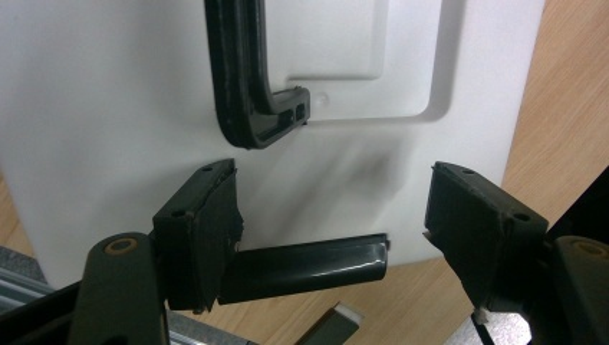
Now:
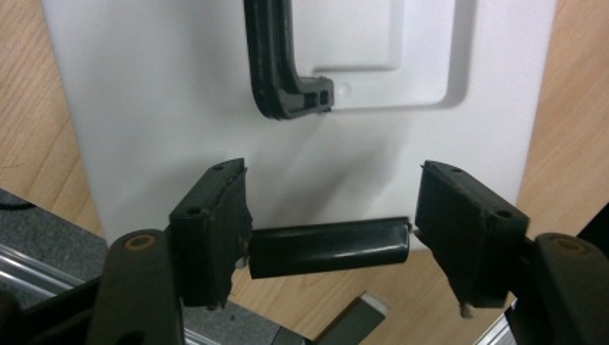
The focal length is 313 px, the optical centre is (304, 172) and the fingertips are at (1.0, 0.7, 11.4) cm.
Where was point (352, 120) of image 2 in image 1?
[330, 133]
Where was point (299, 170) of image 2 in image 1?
[271, 188]
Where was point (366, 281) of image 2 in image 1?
[340, 292]
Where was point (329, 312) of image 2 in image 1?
[302, 325]
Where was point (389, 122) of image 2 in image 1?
[371, 135]
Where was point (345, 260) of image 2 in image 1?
[322, 279]
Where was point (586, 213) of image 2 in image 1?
[552, 216]
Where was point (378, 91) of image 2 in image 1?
[358, 101]
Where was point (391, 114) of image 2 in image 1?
[372, 126]
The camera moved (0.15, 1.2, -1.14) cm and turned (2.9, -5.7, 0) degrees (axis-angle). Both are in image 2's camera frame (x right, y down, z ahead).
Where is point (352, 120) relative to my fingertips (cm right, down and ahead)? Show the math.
In image 1: (330, 133)
Lens distortion: small
With the camera's turn undone = (330, 133) rotated by (-2.9, 5.7, 0) degrees = (362, 149)
Shift in y = 149 - 120 = 29 px
Pixels from centre = 149 - 172 = -23 px
Depth = (focal length * move down - pixels from centre * move ahead) / shift = (313 * 1.2 - (-23) * (-1.14)) / 29 = (375.6 - 26.22) / 29 = 349.38 / 29 = 12.0 cm
Right of the camera = (x - centre x) * depth / focal length = (352 - 304) * 12.0 / 313 = 1.8 cm
Down from the camera = (y - centre y) * depth / focal length = (120 - 172) * 12.0 / 313 = -2.0 cm
Offset = (right, down, depth) - fingertips = (1.8, -2.0, 12.0) - (1.0, 0.7, 11.4) = (0.8, -2.7, 0.6) cm
Between the fingers? no
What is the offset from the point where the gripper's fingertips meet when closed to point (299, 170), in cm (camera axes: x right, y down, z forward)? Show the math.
In image 1: (271, 188)
Lens distortion: small
With the camera's turn undone = (271, 188) rotated by (-2.9, 5.7, 0) degrees = (302, 204)
Shift in y = 204 - 170 = 34 px
Pixels from centre = 204 - 172 = 32 px
Depth = (focal length * move down - pixels from centre * move ahead) / shift = (313 * 1.2 - 32 * (-1.14)) / 34 = (375.6 - (-36.48)) / 34 = 412.08 / 34 = 12.1 cm
Right of the camera = (x - centre x) * depth / focal length = (299 - 304) * 12.1 / 313 = -0.2 cm
Down from the camera = (y - centre y) * depth / focal length = (170 - 172) * 12.1 / 313 = -0.1 cm
Offset = (right, down, depth) - fingertips = (-0.2, -0.1, 12.1) - (1.0, 0.7, 11.4) = (-1.2, -0.8, 0.7) cm
Between the fingers? maybe
